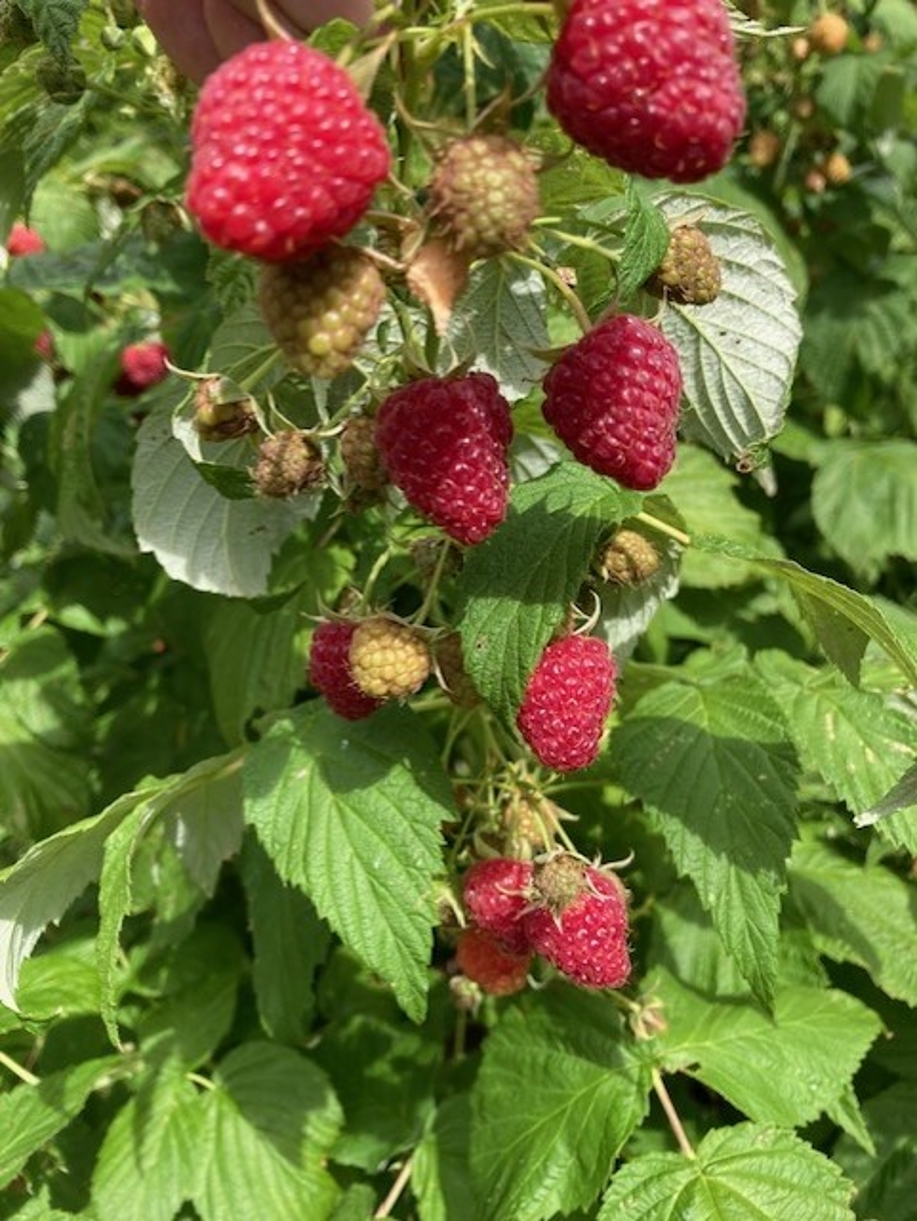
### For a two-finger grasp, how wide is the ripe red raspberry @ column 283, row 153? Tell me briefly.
Approximately 0.8 in.

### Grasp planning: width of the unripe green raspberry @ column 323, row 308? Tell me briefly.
Just about 0.5 in.

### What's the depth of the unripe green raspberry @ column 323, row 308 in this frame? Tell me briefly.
Estimated at 8.3 in.

